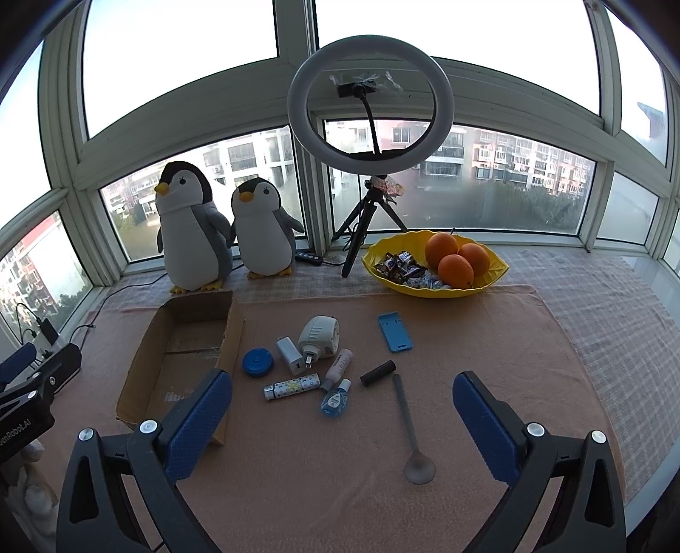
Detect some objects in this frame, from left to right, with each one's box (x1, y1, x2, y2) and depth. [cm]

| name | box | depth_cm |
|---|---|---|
| cardboard box | [116, 291, 244, 445] | 43.6 |
| penguin plush toy | [155, 161, 234, 294] | 49.6 |
| penguin plush toy | [232, 177, 304, 279] | 50.4 |
| blue round lid | [242, 348, 273, 377] | 37.9 |
| white plug-in device | [276, 337, 305, 376] | 36.6 |
| ring light | [287, 35, 454, 175] | 40.7 |
| white plug-in device | [297, 315, 339, 369] | 36.5 |
| small blue bottle | [321, 379, 351, 417] | 31.8 |
| black cylinder | [360, 360, 396, 387] | 35.8 |
| yellow fruit bowl | [362, 230, 509, 298] | 57.5 |
| gray spoon | [393, 374, 436, 485] | 24.6 |
| orange fruit | [425, 232, 458, 271] | 51.1 |
| orange fruit | [437, 254, 474, 289] | 45.6 |
| orange fruit | [458, 243, 490, 277] | 48.1 |

